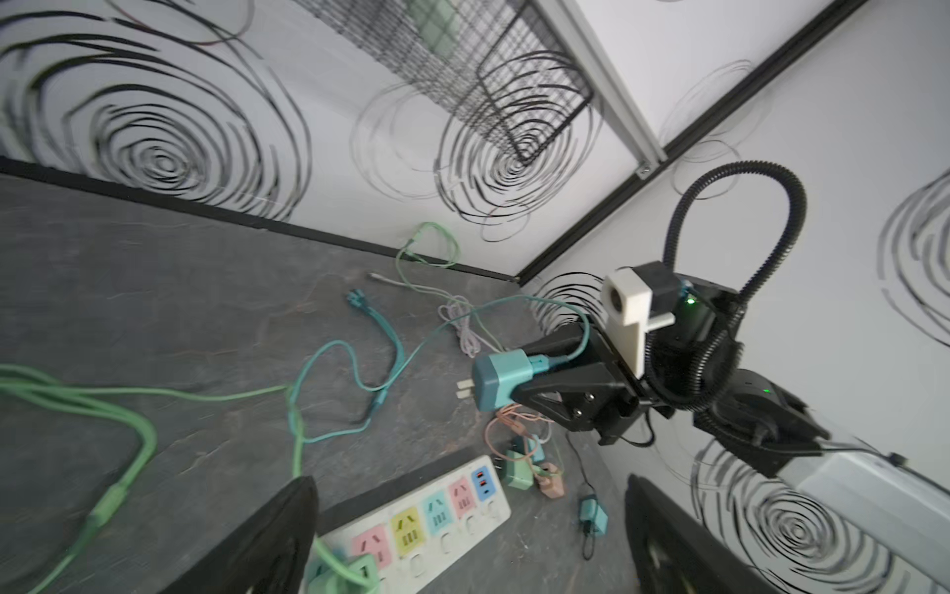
1. Suppose a person claims the white power strip at (463, 532) is farther from the lens than the teal plug at (501, 377). Is that person right or wrong?
right
2. If depth keying removed only the more distant of the white power strip at (463, 532) and the teal plug at (501, 377), would the teal plug at (501, 377) stay in the picture?
yes
